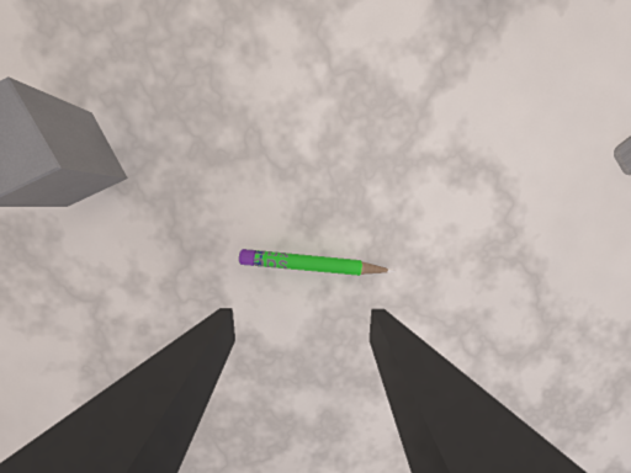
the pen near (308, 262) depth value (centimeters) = 14.1
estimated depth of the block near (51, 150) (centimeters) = 10.2
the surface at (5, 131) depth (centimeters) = 9.9
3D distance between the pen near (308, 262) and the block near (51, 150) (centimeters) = 12.6
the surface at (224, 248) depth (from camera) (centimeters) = 14.8
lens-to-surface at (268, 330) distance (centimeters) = 15.6
